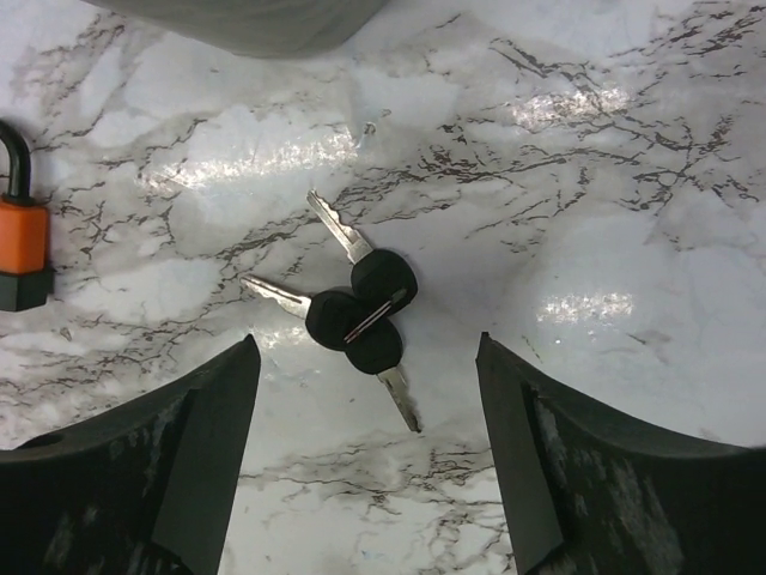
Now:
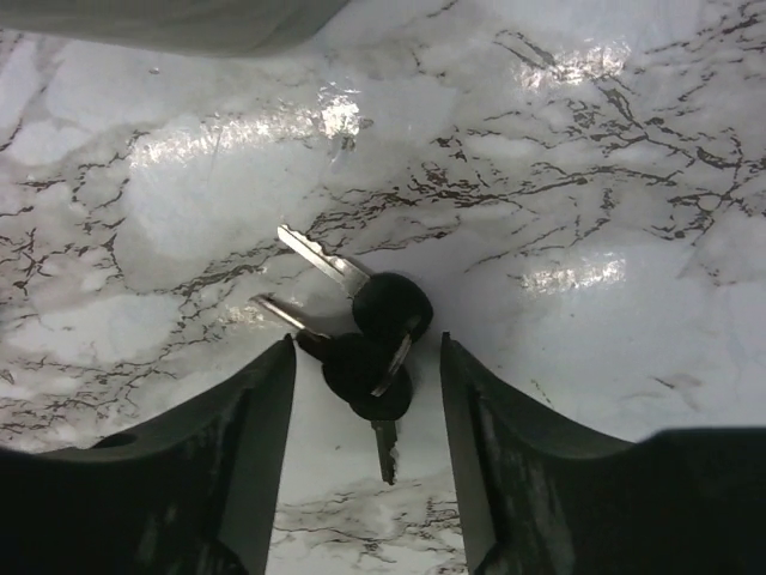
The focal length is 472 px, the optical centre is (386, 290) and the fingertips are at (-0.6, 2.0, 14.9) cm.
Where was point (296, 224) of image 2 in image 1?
[324, 197]
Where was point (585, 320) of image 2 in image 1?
[568, 282]
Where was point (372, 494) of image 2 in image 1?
[382, 445]
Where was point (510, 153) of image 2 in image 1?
[502, 138]
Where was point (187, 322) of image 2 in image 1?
[226, 284]
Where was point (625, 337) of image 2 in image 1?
[602, 297]
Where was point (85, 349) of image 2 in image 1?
[136, 308]
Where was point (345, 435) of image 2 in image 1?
[358, 388]
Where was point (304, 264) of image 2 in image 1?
[328, 232]
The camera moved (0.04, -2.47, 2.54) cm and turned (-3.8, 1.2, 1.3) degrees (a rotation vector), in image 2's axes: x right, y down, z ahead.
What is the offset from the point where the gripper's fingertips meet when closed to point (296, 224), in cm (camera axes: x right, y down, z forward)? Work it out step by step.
Match in image 1: (324, 197)
Lens distortion: small
Corrected for the turn = (324, 197) rotated by (3.8, -1.2, -1.3) degrees = (310, 165)
Parallax in y = 165 - 224 = -59 px
Pixels from centre = 165 - 290 = -125 px
Depth = (focal length × move down - pixels from centre × move ahead) / parallax = (472 × (-2.47) - (-125) × 2.54) / (-59) = (-1165.84 - (-317.5)) / (-59) = -848.34 / (-59) = 14.4 cm
Right of the camera = (x - centre x) × depth / focal length = (296 - 386) × 14.4 / 472 = -2.7 cm
Down from the camera = (y - centre y) × depth / focal length = (224 - 290) × 14.4 / 472 = -2.0 cm
Offset = (right, down, depth) - fingertips = (-2.7, -2.0, 14.4) - (-0.6, 2.0, 14.9) = (-2.1, -4.0, -0.5) cm
Is that point where the fingertips would close? no
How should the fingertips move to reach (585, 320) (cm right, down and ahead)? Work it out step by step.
Match in image 1: (568, 282)
Lens distortion: small
Corrected for the turn = (568, 282) rotated by (3.8, -1.2, -1.3) degrees = (557, 247)
Parallax in y = 247 - 320 = -73 px
Pixels from centre = 247 - 290 = -43 px
Depth = (focal length × move down - pixels from centre × move ahead) / parallax = (472 × (-2.47) - (-43) × 2.54) / (-73) = (-1165.84 - (-109.22)) / (-73) = -1056.62 / (-73) = 14.5 cm
Right of the camera = (x - centre x) × depth / focal length = (585 - 386) × 14.5 / 472 = 6.1 cm
Down from the camera = (y - centre y) × depth / focal length = (320 - 290) × 14.5 / 472 = 0.9 cm
Offset = (right, down, depth) - fingertips = (6.1, 0.9, 14.5) - (-0.6, 2.0, 14.9) = (6.7, -1.1, -0.4) cm
Is that point where the fingertips would close? no
